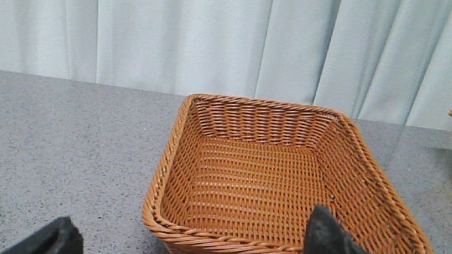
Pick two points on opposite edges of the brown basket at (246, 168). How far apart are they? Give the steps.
Physical size ≈ 24.5 cm
Opposite edges: (153, 179), (405, 206)
Apparent size = √((405 − 153)² + (206 − 179)²) = 253 px
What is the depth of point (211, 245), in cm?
29.3
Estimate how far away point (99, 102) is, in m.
0.69
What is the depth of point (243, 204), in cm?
44.2
